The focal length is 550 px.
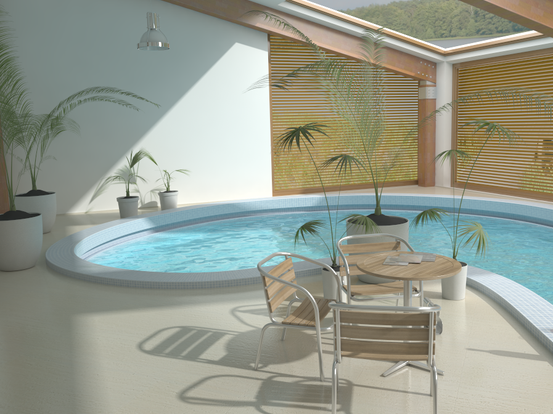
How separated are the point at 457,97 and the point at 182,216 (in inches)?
287

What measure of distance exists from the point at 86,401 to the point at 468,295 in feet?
11.6

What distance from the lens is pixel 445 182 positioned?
1351 cm

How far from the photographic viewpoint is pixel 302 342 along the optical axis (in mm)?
4250

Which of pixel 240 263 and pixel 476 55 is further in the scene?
pixel 476 55

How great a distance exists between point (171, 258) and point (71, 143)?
4.17m

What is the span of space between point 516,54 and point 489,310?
825 centimetres

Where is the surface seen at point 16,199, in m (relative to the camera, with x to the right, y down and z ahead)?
(-4.14, -0.11, 8.79)

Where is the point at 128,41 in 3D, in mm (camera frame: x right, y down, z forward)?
(-2966, -3319, 10976)

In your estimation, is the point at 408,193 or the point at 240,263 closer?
the point at 240,263

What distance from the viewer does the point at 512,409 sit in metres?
3.18

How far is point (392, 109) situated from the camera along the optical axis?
18753 mm

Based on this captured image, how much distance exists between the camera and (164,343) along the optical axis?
433 cm

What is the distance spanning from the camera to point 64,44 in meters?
10.6

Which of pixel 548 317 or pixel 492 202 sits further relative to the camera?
pixel 492 202

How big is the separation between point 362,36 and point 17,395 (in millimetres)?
10769

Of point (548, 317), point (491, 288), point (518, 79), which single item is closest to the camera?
point (548, 317)

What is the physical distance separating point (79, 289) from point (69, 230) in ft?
12.3

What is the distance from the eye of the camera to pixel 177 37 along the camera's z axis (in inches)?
446

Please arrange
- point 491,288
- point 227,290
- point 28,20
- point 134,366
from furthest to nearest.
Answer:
point 28,20
point 227,290
point 491,288
point 134,366

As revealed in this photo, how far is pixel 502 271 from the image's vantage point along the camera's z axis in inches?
272

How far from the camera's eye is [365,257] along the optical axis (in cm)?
391

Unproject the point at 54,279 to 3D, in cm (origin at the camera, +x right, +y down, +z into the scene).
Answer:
(-252, 82, 628)
